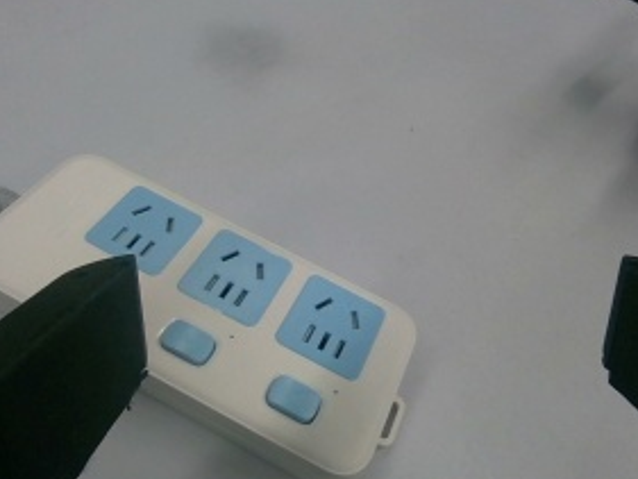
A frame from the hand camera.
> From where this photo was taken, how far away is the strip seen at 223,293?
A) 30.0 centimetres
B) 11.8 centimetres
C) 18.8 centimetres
C)
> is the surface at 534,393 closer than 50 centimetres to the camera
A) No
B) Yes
B)
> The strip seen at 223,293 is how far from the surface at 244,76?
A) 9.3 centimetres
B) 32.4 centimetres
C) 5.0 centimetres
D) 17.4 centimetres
D)
